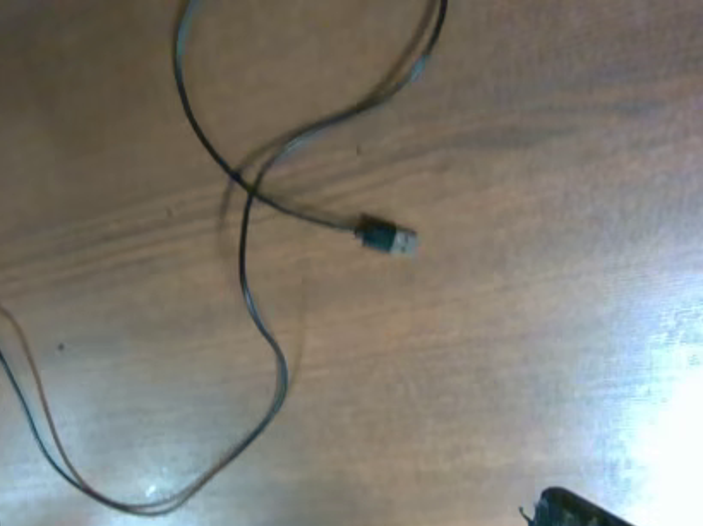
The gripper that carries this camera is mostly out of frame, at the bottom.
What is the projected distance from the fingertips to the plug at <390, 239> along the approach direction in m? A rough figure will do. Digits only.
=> 0.23
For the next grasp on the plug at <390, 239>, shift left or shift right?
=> right
